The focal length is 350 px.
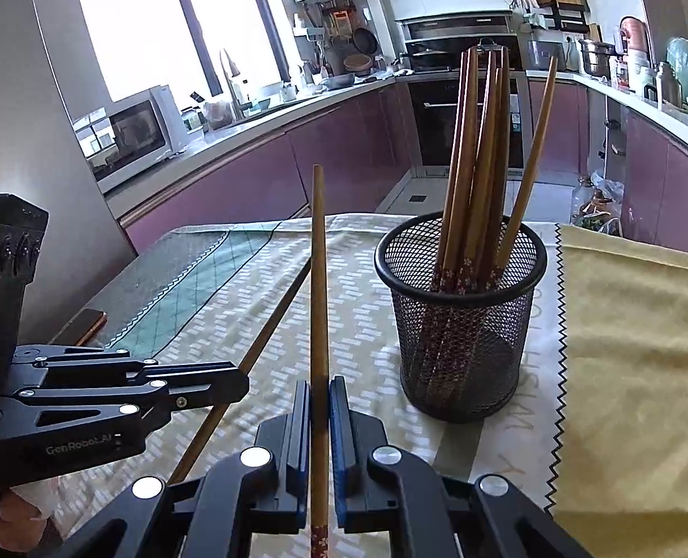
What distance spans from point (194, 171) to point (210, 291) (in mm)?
629

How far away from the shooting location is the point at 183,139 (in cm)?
98.0

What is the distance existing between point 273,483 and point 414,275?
0.151 meters

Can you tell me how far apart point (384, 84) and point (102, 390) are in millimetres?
2279

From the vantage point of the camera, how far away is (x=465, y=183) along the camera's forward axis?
7.28 inches

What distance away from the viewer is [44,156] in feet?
1.382

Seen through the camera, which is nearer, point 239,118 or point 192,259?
point 192,259

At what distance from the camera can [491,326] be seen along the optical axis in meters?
0.146

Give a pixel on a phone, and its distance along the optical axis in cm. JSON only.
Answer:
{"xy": [83, 324], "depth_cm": 37.0}

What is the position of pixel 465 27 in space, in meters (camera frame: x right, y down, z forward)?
(0.949, -1.908, 1.990)

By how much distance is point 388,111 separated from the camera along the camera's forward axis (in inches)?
83.89

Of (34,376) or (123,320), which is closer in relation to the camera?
(34,376)

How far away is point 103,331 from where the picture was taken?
0.360 m

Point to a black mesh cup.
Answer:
(461, 316)

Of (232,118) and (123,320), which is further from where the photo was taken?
(232,118)

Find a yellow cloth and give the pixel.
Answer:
(653, 367)

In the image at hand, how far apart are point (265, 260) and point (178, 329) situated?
13.0 centimetres

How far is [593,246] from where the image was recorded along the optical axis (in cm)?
27.9

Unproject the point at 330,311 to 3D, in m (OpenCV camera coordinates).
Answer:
(-0.011, 0.028, 0.300)

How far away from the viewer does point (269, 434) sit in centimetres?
8.6
